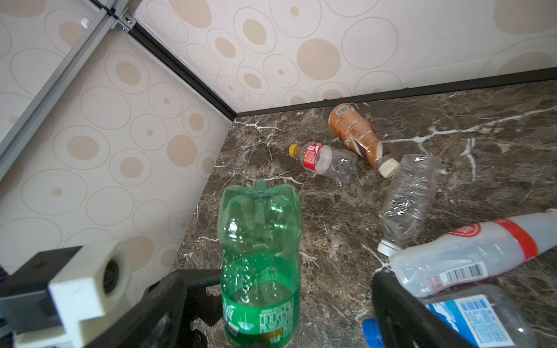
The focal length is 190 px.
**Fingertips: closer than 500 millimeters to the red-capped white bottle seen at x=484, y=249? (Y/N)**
Y.

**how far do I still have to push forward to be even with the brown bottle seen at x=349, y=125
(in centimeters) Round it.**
About 32 centimeters, forward only.

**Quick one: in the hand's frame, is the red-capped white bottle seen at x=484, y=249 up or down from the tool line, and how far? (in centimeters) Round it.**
The TCP, moving up or down in the gripper's frame to center on the red-capped white bottle seen at x=484, y=249, needs to go 9 centimeters down.

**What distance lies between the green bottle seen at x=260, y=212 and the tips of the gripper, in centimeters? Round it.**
The fingertips are 4 centimeters from the green bottle seen at x=260, y=212.

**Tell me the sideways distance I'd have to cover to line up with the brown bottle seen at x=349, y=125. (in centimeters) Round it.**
14 centimeters right or so.

